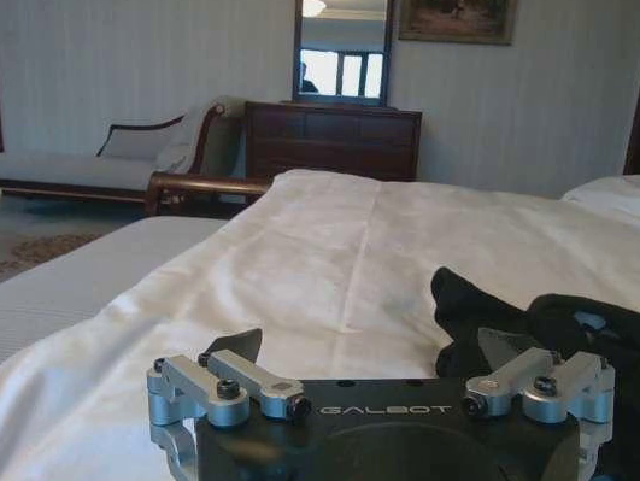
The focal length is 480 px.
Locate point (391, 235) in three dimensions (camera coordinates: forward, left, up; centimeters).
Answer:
(86.0, -13.0, 0.9)

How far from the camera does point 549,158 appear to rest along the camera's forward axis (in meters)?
3.431

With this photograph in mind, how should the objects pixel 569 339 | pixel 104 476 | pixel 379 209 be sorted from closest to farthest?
pixel 104 476
pixel 569 339
pixel 379 209

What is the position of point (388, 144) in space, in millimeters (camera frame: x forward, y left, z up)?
(3077, -450, 629)

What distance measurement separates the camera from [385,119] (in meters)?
3.041

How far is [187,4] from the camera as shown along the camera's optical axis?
347.5cm

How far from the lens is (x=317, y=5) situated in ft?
10.931

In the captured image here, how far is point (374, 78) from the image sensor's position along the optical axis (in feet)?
11.215

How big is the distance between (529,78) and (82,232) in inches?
126.34

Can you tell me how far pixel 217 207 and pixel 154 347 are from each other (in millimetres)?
3272

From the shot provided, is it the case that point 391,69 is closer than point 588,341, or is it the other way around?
point 588,341

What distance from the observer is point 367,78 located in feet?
11.240

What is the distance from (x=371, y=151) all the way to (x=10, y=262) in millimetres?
2122

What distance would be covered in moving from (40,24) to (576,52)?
3.966m

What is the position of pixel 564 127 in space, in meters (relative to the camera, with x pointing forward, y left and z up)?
(3.362, -1.792, 0.830)

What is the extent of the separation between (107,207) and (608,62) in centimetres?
381.5

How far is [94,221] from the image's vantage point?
3326mm

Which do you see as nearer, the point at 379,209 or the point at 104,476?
the point at 104,476

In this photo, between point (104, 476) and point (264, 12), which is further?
point (264, 12)

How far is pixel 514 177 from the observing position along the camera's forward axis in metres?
3.500

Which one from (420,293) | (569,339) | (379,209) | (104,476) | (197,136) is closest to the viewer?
(104,476)

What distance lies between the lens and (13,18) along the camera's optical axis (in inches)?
144.55

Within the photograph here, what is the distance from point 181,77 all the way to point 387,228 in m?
3.183
